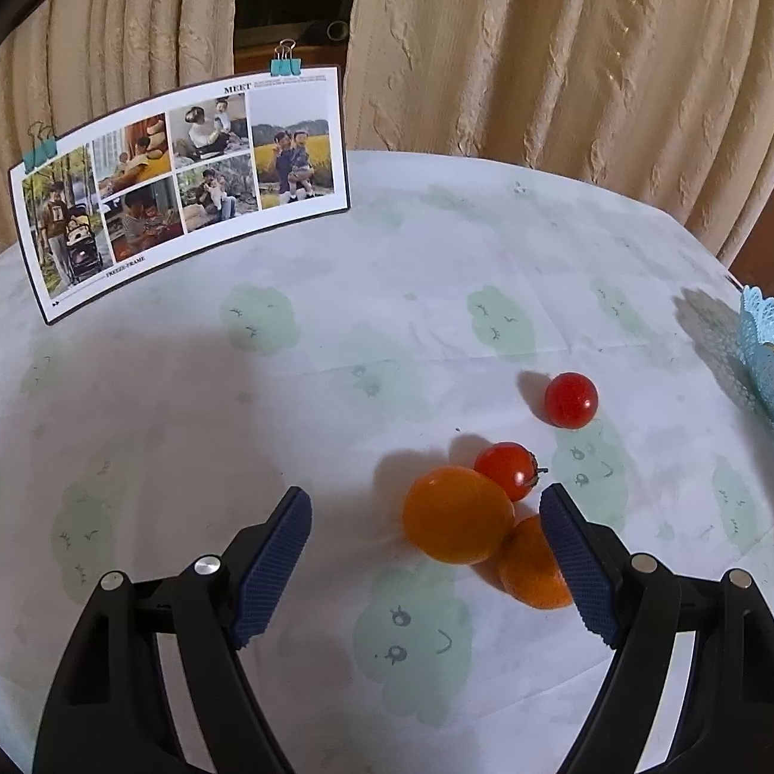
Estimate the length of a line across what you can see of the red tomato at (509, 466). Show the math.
Real span ≈ 2.6 cm
Edges: (486, 447), (533, 487)
Span in pixels = √((533 - 486)² + (487 - 447)²) = 62 px
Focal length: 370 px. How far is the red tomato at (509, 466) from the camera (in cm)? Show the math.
Distance from the camera = focal length × real span / span in pixels = 370 × 2.6 / 62 = 15.5 cm
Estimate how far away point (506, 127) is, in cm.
53.6
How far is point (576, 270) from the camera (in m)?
0.29
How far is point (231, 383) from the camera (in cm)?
17.2
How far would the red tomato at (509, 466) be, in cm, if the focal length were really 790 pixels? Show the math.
Distance from the camera = focal length × real span / span in pixels = 790 × 2.6 / 62 = 33.1 cm
